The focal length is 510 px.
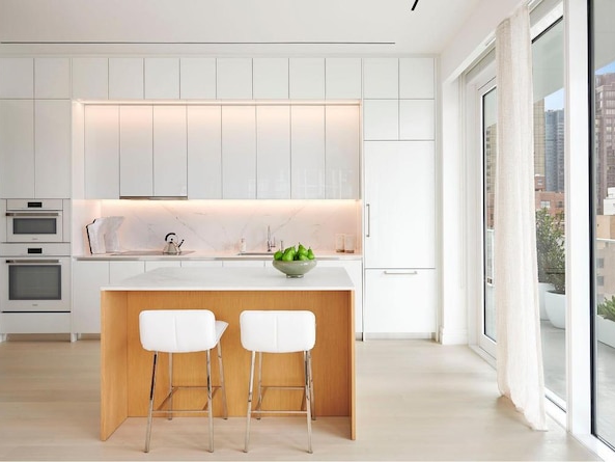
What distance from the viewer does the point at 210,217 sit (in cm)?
596

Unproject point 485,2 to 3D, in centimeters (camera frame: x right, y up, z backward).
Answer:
(139, 178, -400)

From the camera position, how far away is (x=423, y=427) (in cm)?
317

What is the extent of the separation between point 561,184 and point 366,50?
268cm

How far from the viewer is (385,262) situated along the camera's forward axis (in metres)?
5.41

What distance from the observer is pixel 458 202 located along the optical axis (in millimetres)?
5301

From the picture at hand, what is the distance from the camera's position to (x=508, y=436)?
3026 millimetres

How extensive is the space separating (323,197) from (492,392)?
2.67 metres

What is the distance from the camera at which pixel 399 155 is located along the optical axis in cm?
541

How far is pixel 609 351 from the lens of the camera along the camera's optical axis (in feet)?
9.06

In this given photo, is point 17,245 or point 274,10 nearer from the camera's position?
point 274,10

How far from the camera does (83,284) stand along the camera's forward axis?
17.5 feet

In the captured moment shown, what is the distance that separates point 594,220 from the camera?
2.90 meters

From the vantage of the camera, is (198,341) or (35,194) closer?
(198,341)

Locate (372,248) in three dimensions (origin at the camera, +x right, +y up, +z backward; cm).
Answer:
(69, -19, -541)

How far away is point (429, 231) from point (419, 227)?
114 mm

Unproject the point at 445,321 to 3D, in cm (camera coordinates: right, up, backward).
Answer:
(143, -93, -530)

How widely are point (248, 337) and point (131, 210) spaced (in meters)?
3.60

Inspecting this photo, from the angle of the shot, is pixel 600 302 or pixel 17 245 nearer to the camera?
pixel 600 302

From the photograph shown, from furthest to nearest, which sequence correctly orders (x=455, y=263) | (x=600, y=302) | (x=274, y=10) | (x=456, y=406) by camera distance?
(x=455, y=263), (x=274, y=10), (x=456, y=406), (x=600, y=302)

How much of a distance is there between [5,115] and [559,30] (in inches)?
204

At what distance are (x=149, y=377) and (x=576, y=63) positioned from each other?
3.24 metres

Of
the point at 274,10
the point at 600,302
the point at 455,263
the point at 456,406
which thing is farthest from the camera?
the point at 455,263
